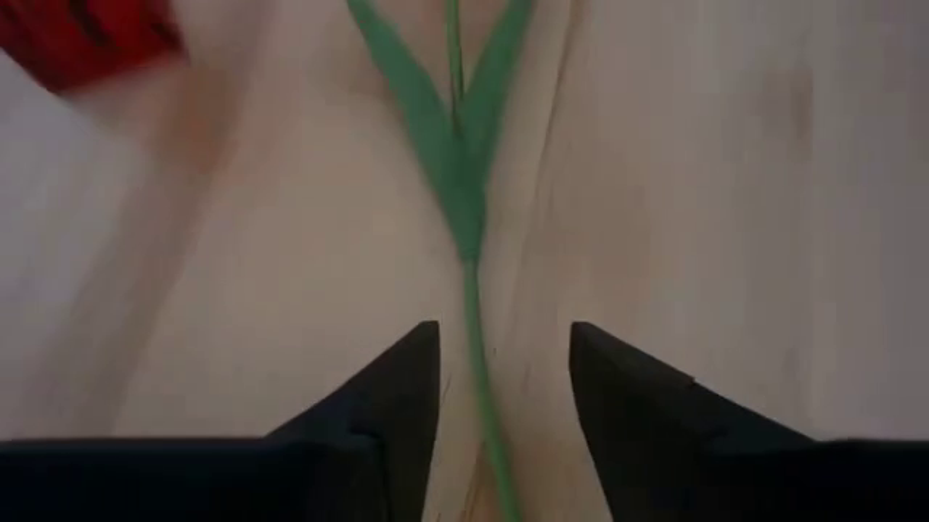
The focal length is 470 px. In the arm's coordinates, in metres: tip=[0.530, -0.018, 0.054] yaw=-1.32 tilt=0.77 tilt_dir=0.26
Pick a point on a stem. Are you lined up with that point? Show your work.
Stem: pixel (476, 313)
Spot straight below the gripper: (501, 383)
Gap right in the image: about -0.008 m
Gap up in the image: about 0.023 m
Image right, in the arm's axes = (cos(yaw), sin(yaw)) = (cos(-1.32), sin(-1.32)) = (0.248, -0.969)
Image up, in the arm's axes = (-sin(yaw), cos(yaw)) = (0.969, 0.248)
Move = gap right * image right + gap up * image up = -0.008 * (0.248, -0.969) + 0.023 * (0.969, 0.248) = (0.020, 0.013) m
Goal = tip + move = (0.530, -0.018) + (0.020, 0.013) = (0.550, -0.005) m
Distance to move = sqrt(0.020^2 + 0.013^2) = 0.024 m
Lined up (within 0.02 m)? 0.024 >= 0.02, so no
